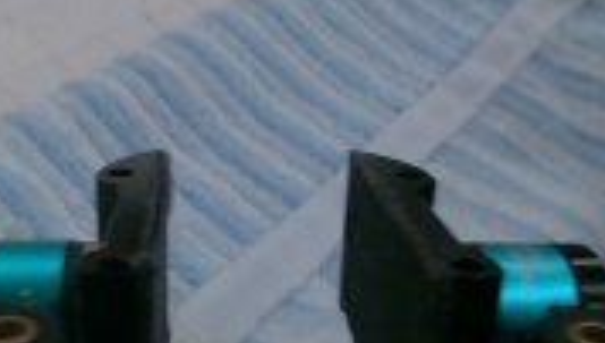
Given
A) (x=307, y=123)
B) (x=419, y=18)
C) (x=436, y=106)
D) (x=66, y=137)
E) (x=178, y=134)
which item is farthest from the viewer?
(x=419, y=18)

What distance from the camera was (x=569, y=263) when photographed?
0.280 feet

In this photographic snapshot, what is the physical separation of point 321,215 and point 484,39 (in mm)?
108

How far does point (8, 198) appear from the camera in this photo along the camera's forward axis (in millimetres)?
145

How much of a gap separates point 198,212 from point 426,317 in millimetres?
103

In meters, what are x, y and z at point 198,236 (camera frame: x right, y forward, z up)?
(-0.024, 0.170, -0.015)

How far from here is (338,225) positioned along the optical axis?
0.186 metres

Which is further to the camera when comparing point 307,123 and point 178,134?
point 307,123

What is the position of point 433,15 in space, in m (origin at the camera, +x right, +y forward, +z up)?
(0.044, 0.267, 0.054)

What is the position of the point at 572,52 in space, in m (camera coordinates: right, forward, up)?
(0.084, 0.249, 0.038)

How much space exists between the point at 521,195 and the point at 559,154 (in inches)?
0.93

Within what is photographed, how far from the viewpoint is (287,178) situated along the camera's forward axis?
0.632 ft

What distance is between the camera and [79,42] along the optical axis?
0.215m

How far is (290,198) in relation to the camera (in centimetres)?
18.8

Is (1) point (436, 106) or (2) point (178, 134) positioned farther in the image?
(1) point (436, 106)

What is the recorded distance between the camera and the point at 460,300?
0.251 ft

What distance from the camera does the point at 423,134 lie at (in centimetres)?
22.0

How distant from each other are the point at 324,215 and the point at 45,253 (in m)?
0.113

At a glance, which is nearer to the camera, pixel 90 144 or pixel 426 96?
pixel 90 144

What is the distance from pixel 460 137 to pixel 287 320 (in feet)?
0.302

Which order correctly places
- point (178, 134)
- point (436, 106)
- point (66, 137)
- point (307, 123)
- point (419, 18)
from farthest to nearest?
point (419, 18) > point (436, 106) > point (307, 123) > point (178, 134) > point (66, 137)

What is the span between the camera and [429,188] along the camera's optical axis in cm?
10.1

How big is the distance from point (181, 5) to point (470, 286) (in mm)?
189
